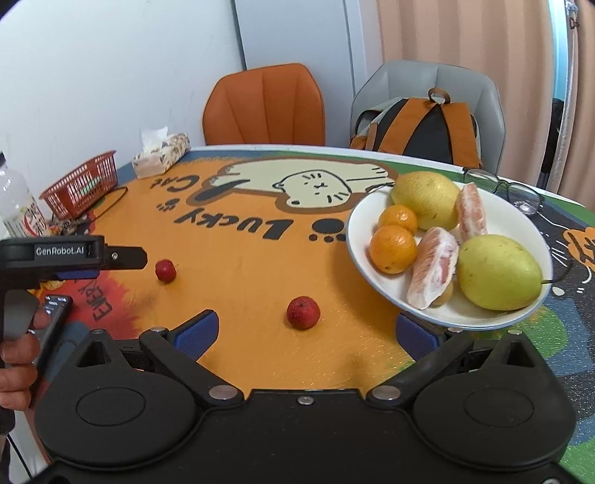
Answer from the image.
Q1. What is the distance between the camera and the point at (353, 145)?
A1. 72.9 cm

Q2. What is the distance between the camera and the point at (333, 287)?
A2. 25.1 cm

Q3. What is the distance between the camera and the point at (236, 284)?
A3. 26.8 cm

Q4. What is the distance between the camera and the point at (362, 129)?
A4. 74.4 cm

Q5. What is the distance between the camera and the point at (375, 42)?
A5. 96.7 cm

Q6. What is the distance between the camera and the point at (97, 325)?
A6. 23.7 cm

